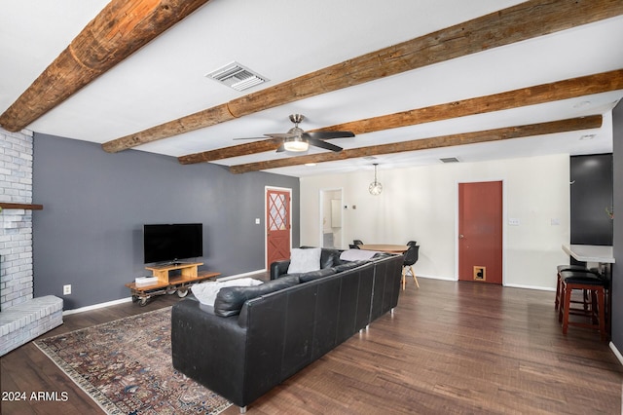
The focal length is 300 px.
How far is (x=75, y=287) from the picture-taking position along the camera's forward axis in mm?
4285

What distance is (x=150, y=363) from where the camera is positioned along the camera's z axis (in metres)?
2.80

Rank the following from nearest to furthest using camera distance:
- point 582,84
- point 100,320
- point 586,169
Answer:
1. point 582,84
2. point 100,320
3. point 586,169

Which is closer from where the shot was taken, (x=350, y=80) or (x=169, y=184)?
(x=350, y=80)

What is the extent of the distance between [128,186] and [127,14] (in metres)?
3.90

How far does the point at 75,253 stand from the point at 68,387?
2.45 metres

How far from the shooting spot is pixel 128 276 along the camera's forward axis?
4.86 metres

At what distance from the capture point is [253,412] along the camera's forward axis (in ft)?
7.00

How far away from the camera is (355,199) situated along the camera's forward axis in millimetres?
7660

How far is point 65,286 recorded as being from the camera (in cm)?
419

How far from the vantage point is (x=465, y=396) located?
7.60ft

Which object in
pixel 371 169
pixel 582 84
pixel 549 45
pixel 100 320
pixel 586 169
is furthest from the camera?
pixel 371 169

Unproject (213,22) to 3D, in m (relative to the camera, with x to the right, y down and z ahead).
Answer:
(-0.56, -1.06, 1.75)

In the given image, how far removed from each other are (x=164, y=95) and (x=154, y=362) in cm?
247

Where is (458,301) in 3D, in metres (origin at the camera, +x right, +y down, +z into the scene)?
(2.35, 1.50, 4.84)

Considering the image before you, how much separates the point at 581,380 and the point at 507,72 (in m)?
2.61

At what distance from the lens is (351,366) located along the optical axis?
2771 millimetres

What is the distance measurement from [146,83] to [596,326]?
17.0 feet

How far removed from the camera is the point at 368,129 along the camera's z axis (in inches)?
142

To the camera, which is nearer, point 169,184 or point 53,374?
point 53,374

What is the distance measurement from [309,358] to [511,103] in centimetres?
296

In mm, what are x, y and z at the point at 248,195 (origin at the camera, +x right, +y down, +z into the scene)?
(-1466, -284, 7090)
